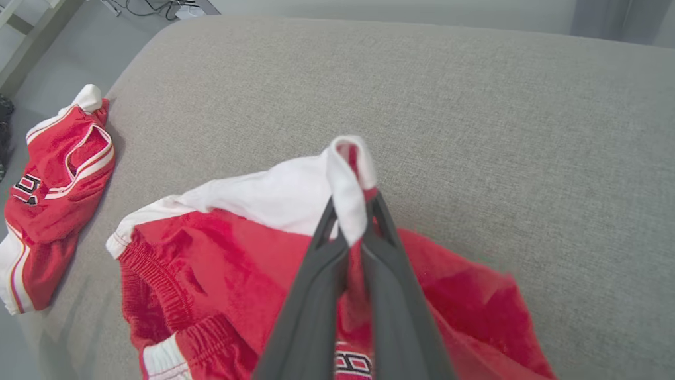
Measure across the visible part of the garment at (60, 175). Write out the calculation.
Physical size ≈ 29.2 cm
Edges: (11, 313), (93, 86)
Apparent size = √((93 - 11)² + (313 - 86)²) = 241 px
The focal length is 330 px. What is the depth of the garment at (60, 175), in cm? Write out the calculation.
Distance from the camera = focal length × physical size / apparent size = 330 × 29.2 / 241 = 40.0 cm
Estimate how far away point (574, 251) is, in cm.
17.1
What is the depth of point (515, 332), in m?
0.148
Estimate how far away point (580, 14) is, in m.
0.447
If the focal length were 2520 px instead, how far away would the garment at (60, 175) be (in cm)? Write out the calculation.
Distance from the camera = focal length × physical size / apparent size = 2520 × 29.2 / 241 = 305.3 cm
